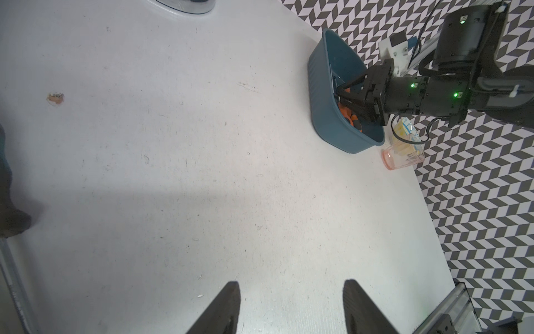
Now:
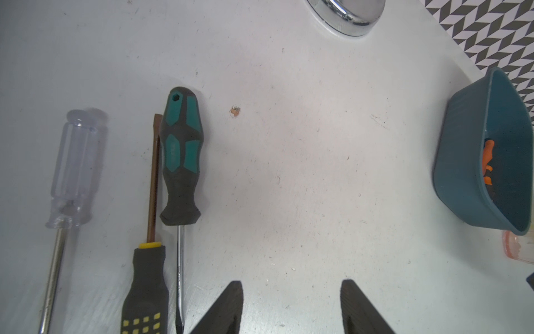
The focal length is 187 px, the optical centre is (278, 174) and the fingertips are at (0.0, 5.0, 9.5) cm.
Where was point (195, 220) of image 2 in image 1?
[27, 226]
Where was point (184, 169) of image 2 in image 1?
out of view
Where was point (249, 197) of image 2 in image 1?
[111, 185]
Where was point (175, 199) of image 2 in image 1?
out of view
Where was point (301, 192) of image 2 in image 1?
[181, 165]
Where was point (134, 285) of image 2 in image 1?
out of view
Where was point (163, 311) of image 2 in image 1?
out of view
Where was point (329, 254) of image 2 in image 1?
[233, 213]
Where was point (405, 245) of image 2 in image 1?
[306, 184]
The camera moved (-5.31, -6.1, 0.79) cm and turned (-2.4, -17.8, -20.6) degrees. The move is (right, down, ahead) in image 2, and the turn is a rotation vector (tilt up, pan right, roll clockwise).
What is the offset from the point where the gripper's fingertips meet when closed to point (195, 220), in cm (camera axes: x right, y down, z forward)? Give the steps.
Match in image 1: (27, 226)
Lens distortion: small
Without the rotation = (27, 226) rotated by (2.4, 17.8, 20.6) degrees = (144, 147)
Parallax in y = 147 - 220 = -73 px
Pixels from centre = 147 - 174 = -27 px
Depth = (focal length · move down - pixels from centre · move ahead) / parallax = (187 · (-6.1) - (-27) · 0.79) / (-73) = (-1140.7 - (-21.33)) / (-73) = -1119.37 / (-73) = 15.3 cm
Right of the camera ≈ -6.8 cm
Down from the camera ≈ 3.5 cm
From the fingertips = (right, down, depth) - fingertips = (-6.8, 3.5, 15.3) - (0.0, 5.0, 9.5) = (-6.8, -1.5, 5.8) cm
Between the fingers? no
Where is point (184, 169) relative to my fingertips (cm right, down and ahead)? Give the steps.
Match in image 1: out of view, so can't triangulate
Depth by eye ≈ 14.2 cm
Right of the camera = (x - centre x) · depth / focal length = (184 - 278) · 14.2 / 187 = -7.1 cm
Down from the camera = (y - centre y) · depth / focal length = (169 - 174) · 14.2 / 187 = -0.4 cm
From the fingertips = (right, down, depth) - fingertips = (-7.1, -0.4, 14.2) - (0.0, 5.0, 9.5) = (-7.1, -5.4, 4.7) cm
Between the fingers? no
